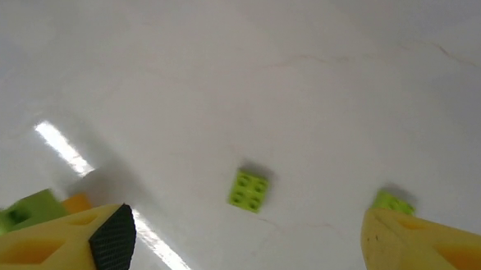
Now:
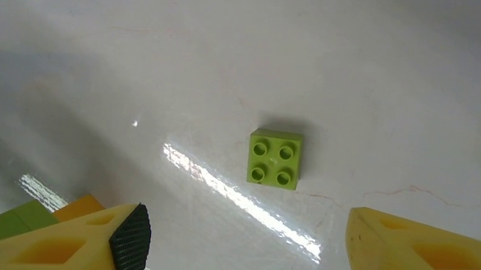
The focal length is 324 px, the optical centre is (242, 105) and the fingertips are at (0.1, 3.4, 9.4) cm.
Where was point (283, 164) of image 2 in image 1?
[255, 195]
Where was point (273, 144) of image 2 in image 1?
[252, 180]
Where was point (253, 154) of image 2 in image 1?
[236, 185]
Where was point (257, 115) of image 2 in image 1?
[241, 159]
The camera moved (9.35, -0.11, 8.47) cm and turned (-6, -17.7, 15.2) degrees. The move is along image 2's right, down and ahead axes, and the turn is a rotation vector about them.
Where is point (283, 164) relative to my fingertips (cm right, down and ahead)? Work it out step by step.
Match in image 1: (255, 195)
Lens distortion: small
Corrected for the turn = (255, 195) rotated by (6, 17.7, -15.2) degrees = (378, 144)
Shift in x = 378 − 283 = 95 px
Pixels from centre = 378 − 242 = 136 px
Depth = (focal length × move right − pixels from centre × move ahead) / shift = (324 × 9.35 − 136 × 8.47) / 95 = (3029.4 − 1151.92) / 95 = 1877.48 / 95 = 19.8 cm
Right of the camera = (x − centre x) × depth / focal length = (283 − 242) × 19.8 / 324 = 2.5 cm
Down from the camera = (y − centre y) × depth / focal length = (164 − 105) × 19.8 / 324 = 3.6 cm
Offset = (right, down, depth) − fingertips = (2.5, 3.6, 19.8) − (0.1, 3.4, 9.4) = (2.4, 0.2, 10.4) cm
Between the fingers? no
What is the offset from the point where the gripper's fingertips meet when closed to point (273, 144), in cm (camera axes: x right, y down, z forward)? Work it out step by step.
Match in image 1: (252, 180)
Lens distortion: small
Corrected for the turn = (252, 180) rotated by (6, 17.7, -15.2) degrees = (371, 130)
Shift in x = 371 − 273 = 98 px
Pixels from centre = 371 − 242 = 129 px
Depth = (focal length × move right − pixels from centre × move ahead) / shift = (324 × 9.35 − 129 × 8.47) / 98 = (3029.4 − 1092.63) / 98 = 1936.77 / 98 = 19.8 cm
Right of the camera = (x − centre x) × depth / focal length = (273 − 242) × 19.8 / 324 = 1.9 cm
Down from the camera = (y − centre y) × depth / focal length = (144 − 105) × 19.8 / 324 = 2.4 cm
Offset = (right, down, depth) − fingertips = (1.9, 2.4, 19.8) − (0.1, 3.4, 9.4) = (1.8, -1.0, 10.4) cm
Between the fingers? no
